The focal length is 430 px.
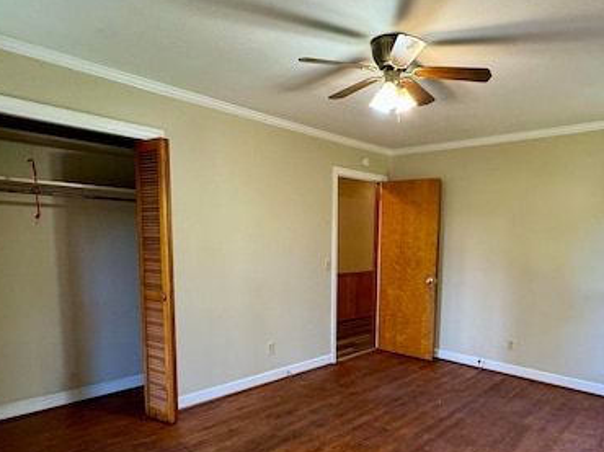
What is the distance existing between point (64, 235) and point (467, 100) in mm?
3317

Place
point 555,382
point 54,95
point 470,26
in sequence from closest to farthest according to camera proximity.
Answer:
point 470,26 < point 54,95 < point 555,382

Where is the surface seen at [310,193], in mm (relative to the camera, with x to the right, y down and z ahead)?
(131, -284, 4437)

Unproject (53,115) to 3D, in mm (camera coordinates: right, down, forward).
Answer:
(-1441, -617, 3008)

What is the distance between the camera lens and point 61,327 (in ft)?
12.3

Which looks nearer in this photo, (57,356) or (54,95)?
(54,95)

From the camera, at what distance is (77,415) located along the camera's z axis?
3.47 m

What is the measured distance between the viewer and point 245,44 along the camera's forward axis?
264cm

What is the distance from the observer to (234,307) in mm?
3825

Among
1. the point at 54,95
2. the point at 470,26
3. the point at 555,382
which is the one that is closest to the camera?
the point at 470,26

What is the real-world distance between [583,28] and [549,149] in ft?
6.65

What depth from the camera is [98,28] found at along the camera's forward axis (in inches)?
103

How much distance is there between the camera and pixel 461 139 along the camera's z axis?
4.44m

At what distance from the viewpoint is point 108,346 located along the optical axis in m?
4.00

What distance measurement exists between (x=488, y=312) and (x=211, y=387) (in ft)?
9.17

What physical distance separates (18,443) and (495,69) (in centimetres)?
387

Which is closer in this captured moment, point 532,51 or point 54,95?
point 532,51

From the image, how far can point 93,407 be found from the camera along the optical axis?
3.63 m

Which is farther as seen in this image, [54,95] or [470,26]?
[54,95]

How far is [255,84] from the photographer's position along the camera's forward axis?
3263 mm

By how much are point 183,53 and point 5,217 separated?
189cm

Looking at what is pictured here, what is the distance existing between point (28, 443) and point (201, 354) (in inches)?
47.7

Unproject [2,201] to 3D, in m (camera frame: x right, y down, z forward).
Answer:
(-2.10, -0.12, 3.57)
